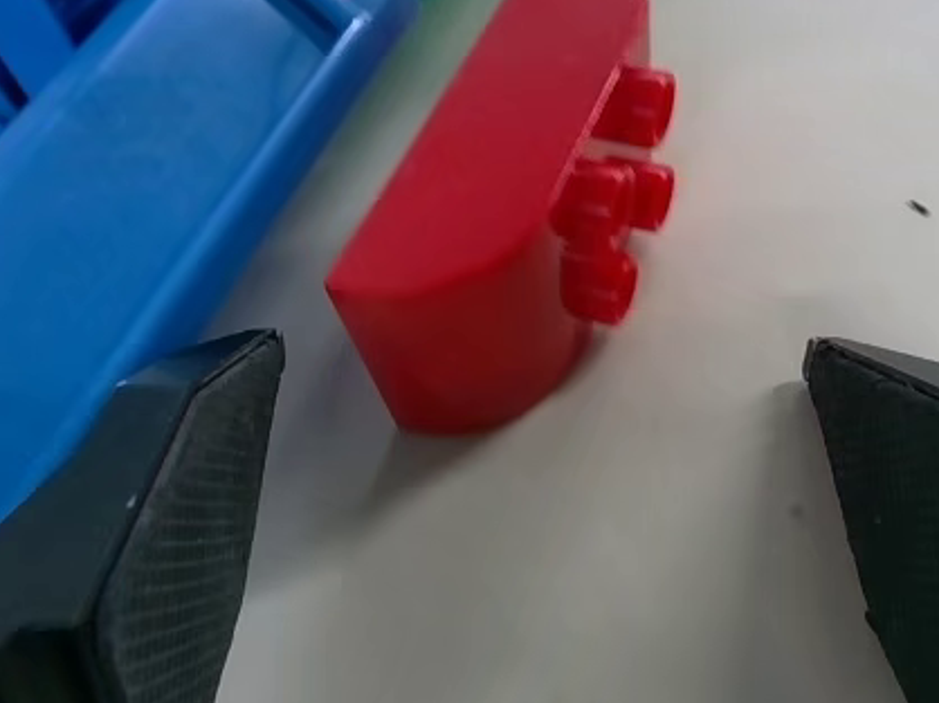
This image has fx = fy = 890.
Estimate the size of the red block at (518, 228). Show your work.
Real span ≈ 5.9 cm
Endpoints: (396, 421), (651, 19)
Span in pixels = sqrt((651 - 396)^2 + (421 - 19)^2) = 476 px
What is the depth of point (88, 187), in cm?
9.4
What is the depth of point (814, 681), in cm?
8.6
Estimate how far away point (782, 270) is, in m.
0.115
